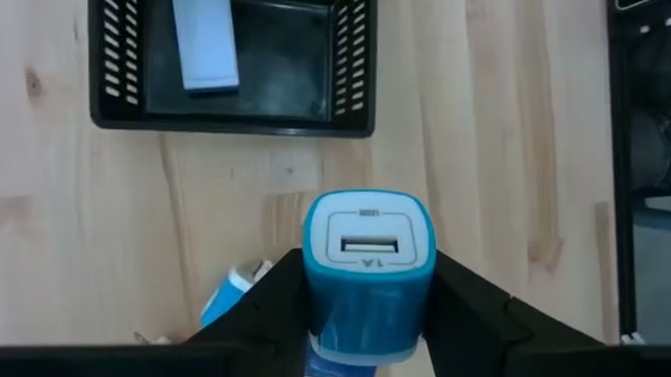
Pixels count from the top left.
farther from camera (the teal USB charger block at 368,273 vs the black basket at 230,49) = The black basket
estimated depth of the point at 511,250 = 331mm
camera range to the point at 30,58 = 235mm
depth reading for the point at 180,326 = 264mm
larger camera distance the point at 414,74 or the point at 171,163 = The point at 414,74
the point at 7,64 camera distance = 232mm
